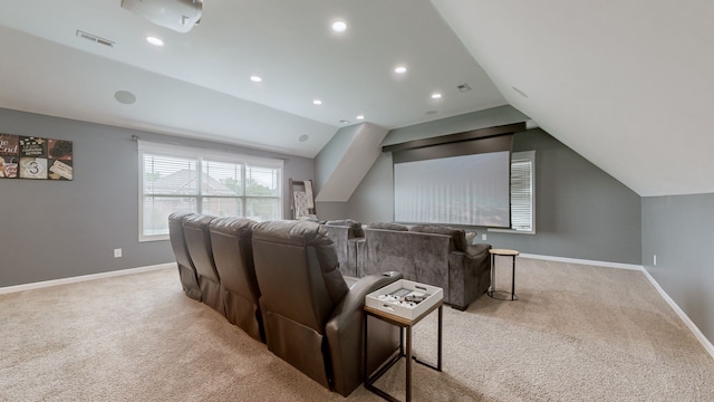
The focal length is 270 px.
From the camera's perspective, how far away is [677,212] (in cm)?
292

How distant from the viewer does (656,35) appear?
1.09 meters

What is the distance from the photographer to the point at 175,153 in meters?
5.12

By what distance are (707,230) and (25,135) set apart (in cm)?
779

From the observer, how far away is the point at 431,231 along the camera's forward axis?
10.1 ft

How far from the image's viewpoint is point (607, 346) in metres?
2.21

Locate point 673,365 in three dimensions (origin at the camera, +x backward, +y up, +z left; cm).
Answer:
(-196, -120, -231)

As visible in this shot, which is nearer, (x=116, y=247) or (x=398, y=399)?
(x=398, y=399)

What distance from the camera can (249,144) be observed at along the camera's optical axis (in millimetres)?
6223

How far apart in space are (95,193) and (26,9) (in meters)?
2.65

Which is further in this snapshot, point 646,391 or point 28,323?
point 28,323

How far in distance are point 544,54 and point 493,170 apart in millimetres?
3751

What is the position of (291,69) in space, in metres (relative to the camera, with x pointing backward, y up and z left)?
(-3.64, 1.78, 0.89)

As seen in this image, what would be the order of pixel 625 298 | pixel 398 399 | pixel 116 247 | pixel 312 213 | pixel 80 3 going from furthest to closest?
pixel 312 213 → pixel 116 247 → pixel 625 298 → pixel 80 3 → pixel 398 399

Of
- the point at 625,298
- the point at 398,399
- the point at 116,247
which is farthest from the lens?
the point at 116,247

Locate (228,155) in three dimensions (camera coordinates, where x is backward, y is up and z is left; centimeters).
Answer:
(-589, 99, 283)

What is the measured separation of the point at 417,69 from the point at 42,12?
3955 mm

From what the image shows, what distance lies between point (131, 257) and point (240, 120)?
3.08 meters

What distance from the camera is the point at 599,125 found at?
2641 mm

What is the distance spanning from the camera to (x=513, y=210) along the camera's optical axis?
5.59 meters

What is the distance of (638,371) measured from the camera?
1.90m

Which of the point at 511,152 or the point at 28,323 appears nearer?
the point at 28,323

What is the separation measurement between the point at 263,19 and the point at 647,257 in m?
6.17
